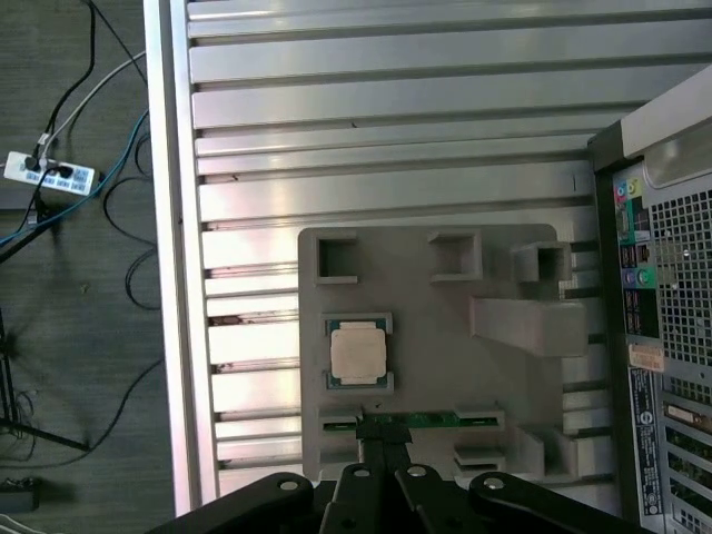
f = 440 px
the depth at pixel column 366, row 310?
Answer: 14.3 in.
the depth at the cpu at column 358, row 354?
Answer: 13.7 in.
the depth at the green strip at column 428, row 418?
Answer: 13.9 in.
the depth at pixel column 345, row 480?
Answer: 4.1 in.
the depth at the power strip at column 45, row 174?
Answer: 45.4 in.
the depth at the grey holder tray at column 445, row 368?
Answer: 14.3 in.
